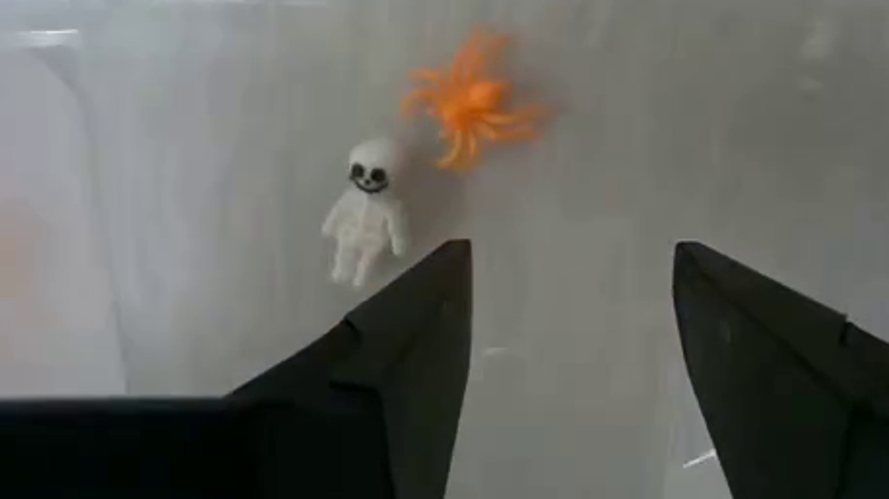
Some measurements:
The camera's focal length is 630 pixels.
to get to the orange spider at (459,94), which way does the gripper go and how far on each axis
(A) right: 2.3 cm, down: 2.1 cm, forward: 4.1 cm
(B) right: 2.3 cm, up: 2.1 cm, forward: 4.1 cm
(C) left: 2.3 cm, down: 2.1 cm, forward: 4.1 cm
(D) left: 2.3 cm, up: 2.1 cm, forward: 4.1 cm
D
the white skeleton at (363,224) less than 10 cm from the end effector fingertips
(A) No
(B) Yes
B
